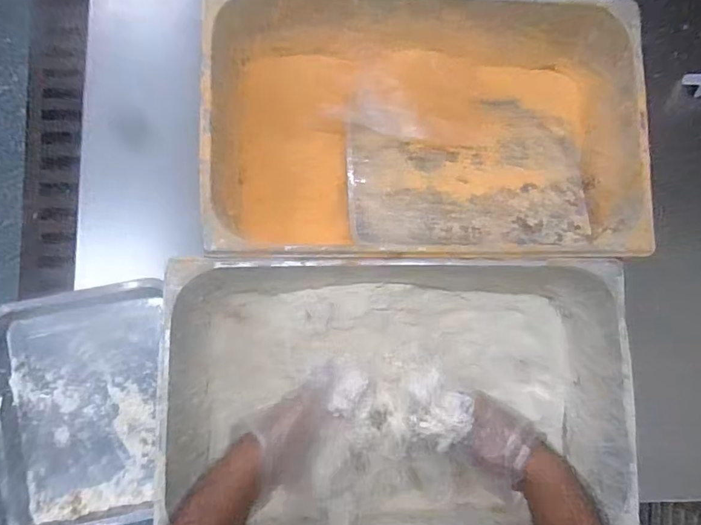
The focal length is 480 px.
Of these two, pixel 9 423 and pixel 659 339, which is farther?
pixel 659 339

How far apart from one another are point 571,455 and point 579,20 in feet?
1.924

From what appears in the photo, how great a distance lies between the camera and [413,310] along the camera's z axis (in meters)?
0.623

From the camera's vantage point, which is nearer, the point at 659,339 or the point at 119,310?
the point at 119,310

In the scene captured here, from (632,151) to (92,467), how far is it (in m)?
0.801

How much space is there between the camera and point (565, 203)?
638 millimetres

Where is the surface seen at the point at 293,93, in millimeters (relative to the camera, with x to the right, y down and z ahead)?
(-79, -239, 721)

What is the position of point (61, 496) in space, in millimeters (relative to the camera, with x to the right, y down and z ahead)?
(-371, 305, 616)

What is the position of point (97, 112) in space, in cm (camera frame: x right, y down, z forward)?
(-34.9, -20.5, 71.8)

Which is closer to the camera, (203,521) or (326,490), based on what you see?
(203,521)

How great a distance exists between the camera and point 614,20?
0.614 m

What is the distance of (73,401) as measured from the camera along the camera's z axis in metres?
0.646

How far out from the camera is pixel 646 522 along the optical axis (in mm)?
1307

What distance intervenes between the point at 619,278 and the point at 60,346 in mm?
715

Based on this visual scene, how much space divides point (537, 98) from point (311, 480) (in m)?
0.636

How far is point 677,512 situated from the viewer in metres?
1.225

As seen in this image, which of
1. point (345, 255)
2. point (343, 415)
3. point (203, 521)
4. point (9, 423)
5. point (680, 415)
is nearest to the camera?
point (203, 521)

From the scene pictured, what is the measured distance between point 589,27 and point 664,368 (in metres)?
1.040

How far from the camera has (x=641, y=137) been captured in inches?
22.44

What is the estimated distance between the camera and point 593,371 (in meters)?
0.572

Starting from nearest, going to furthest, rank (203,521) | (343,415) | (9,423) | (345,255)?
1. (203,521)
2. (343,415)
3. (345,255)
4. (9,423)

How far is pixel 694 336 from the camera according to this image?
1.163m

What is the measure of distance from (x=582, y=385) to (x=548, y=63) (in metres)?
0.466
